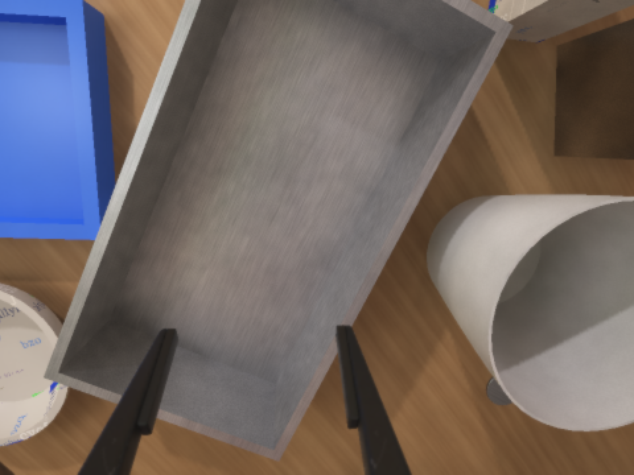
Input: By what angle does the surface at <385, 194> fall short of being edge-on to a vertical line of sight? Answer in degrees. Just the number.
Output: 0
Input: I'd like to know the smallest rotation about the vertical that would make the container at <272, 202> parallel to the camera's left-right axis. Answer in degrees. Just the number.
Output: 64
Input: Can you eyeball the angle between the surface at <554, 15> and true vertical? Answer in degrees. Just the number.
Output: 0
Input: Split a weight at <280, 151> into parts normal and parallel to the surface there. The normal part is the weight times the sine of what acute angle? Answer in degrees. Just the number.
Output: 90
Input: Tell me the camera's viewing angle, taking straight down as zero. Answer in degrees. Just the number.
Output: 14
